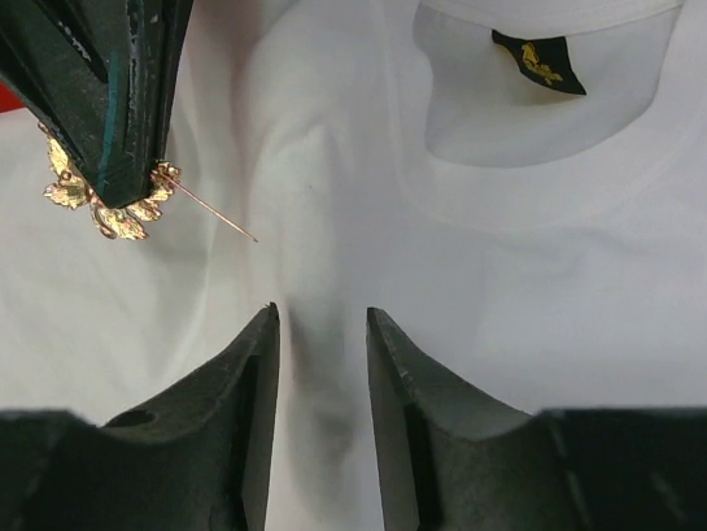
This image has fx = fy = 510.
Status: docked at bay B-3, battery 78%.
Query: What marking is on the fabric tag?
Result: a gold emblem
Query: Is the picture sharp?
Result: It is somewhat soft and grainy, but the main objects are still clear.
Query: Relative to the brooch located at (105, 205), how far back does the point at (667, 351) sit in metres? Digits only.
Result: 0.088
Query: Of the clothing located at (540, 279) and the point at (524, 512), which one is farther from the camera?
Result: clothing located at (540, 279)
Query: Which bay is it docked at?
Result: B-3
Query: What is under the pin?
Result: white fabric
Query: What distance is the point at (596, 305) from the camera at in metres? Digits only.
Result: 0.228
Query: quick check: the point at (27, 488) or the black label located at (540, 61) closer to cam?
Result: point at (27, 488)
